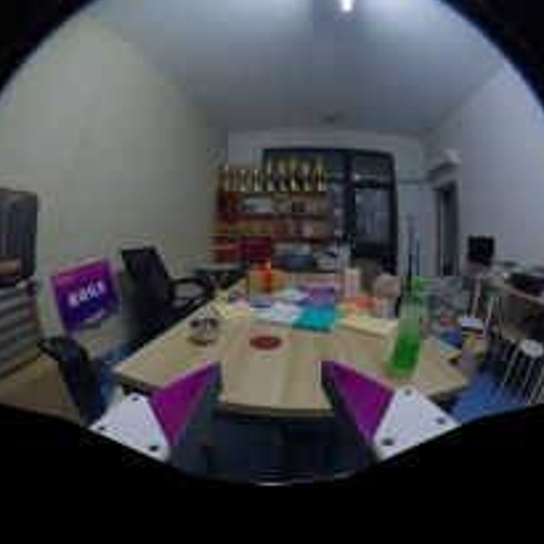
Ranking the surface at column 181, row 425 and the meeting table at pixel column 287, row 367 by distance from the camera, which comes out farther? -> The meeting table at pixel column 287, row 367 is the farther one.
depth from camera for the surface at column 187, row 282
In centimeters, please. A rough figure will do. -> The depth is 196 cm.
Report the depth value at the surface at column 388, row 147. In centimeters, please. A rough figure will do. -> Maybe 334 cm.
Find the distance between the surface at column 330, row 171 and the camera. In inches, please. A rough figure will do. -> Maybe 142 in.
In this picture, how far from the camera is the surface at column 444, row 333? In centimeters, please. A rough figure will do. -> 165 cm, roughly.
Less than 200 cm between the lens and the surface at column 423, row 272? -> no
